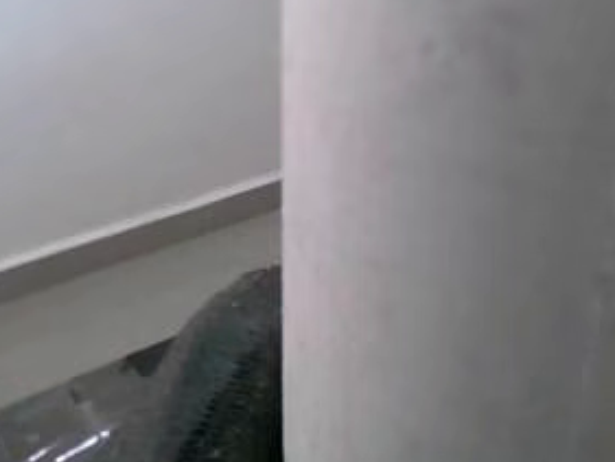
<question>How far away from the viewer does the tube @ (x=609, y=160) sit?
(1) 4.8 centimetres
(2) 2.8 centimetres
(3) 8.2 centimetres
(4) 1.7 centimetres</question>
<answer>1</answer>
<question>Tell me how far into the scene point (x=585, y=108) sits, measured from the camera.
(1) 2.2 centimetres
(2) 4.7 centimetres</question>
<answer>2</answer>
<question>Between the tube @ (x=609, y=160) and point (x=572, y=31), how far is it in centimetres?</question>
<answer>0.8 centimetres</answer>
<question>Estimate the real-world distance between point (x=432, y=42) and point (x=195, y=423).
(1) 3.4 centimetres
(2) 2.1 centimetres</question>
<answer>1</answer>
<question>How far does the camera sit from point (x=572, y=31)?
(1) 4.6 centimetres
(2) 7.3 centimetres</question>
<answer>1</answer>
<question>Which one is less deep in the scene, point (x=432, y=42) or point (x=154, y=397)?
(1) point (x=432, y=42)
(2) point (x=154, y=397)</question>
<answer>1</answer>
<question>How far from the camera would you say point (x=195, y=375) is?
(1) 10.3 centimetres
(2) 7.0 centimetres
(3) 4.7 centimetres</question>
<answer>2</answer>
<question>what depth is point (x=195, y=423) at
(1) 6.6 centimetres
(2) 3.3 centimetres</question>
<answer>1</answer>
